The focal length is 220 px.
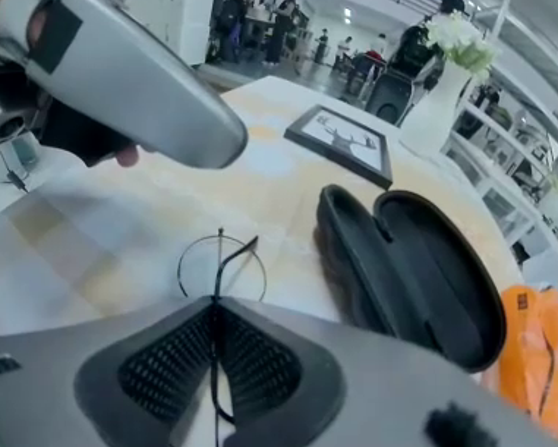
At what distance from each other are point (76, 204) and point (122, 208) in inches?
1.46

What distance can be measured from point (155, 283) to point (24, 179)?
164.3 cm

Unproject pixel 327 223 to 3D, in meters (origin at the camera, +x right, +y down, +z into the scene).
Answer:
(0.034, 0.000, 0.158)

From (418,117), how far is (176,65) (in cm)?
53.3

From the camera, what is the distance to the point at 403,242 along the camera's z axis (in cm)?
20.6

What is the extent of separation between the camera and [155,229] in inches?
5.34

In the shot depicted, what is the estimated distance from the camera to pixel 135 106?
0.172 feet

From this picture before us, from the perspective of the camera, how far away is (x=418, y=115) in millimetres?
429

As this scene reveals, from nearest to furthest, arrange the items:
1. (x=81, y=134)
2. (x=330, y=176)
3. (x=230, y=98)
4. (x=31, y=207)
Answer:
(x=81, y=134) → (x=31, y=207) → (x=330, y=176) → (x=230, y=98)

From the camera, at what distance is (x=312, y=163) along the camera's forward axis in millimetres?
270

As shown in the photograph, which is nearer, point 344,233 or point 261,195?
point 344,233

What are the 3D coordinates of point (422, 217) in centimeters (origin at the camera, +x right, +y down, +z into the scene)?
(14.7, -0.2, 21.8)

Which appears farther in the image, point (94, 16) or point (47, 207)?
point (47, 207)

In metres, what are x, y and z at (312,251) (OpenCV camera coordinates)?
(0.026, 0.022, 0.176)

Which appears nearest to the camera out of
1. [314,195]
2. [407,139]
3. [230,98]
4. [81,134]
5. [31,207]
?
[81,134]

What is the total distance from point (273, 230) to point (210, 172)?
0.08 m

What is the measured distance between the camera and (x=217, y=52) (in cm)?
254.3

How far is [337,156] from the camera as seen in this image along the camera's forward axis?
28.7cm

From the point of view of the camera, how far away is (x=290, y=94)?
1.565ft

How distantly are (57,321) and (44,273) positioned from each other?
0.03 metres

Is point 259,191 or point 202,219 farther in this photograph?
point 259,191

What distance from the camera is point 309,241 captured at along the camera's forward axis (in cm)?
18.2

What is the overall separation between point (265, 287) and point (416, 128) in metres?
0.49
